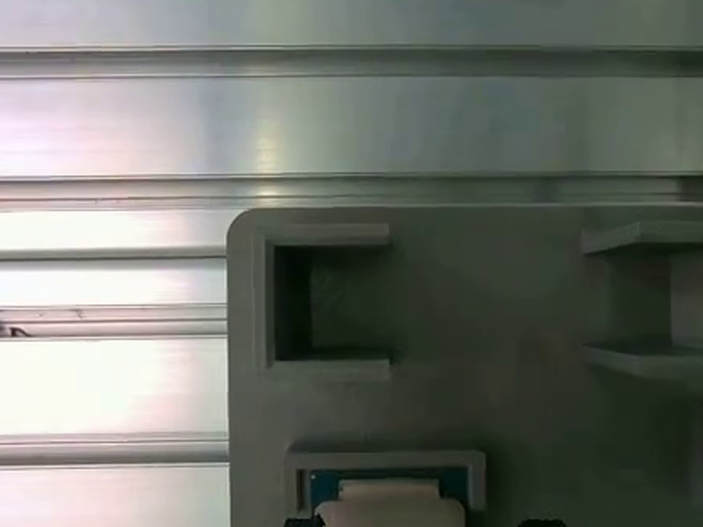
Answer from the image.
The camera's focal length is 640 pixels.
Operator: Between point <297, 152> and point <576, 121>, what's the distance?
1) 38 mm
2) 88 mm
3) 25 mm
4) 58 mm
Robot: 2
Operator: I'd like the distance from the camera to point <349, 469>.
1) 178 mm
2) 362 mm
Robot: 1
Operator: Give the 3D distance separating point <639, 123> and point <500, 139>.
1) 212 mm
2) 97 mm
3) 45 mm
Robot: 3
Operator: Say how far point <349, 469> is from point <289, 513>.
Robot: 21 mm
